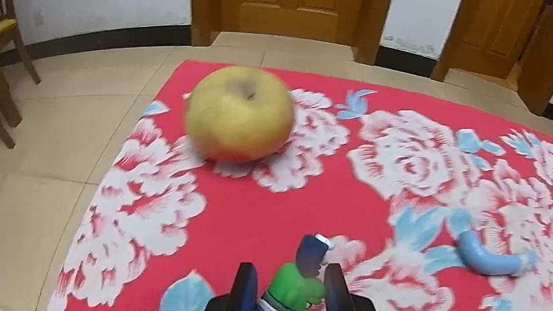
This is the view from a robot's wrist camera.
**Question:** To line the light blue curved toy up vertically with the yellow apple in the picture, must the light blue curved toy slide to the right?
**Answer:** no

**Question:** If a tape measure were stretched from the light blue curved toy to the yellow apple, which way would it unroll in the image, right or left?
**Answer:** left

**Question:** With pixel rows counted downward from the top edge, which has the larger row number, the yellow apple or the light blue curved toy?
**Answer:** the light blue curved toy

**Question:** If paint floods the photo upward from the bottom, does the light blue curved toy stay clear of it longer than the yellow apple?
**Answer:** no

